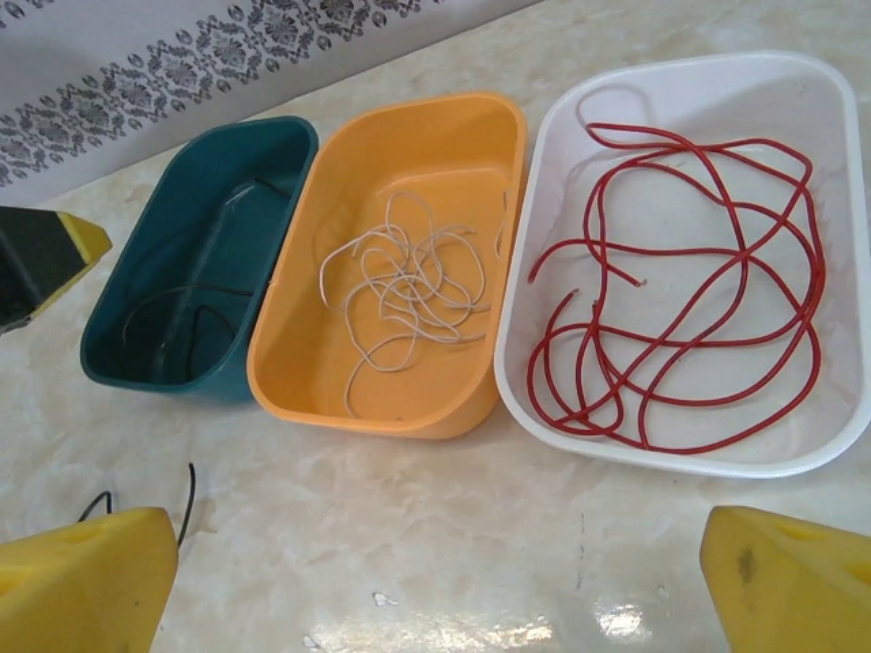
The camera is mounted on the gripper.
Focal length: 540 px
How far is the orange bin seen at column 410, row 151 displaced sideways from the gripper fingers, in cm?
1.9 cm to the left

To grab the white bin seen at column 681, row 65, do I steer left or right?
right

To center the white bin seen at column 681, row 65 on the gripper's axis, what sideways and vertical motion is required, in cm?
14.8 cm to the right; 7.8 cm up

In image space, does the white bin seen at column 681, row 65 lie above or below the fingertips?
above

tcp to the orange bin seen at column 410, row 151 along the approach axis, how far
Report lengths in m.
0.376 m

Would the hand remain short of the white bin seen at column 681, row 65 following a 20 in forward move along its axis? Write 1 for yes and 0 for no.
0

